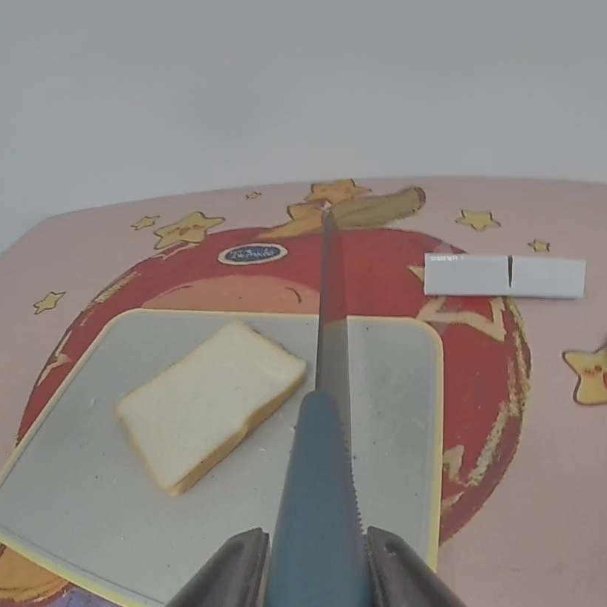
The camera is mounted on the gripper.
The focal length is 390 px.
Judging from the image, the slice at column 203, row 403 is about 0.100 metres long.
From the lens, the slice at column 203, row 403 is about 0.208 metres away.
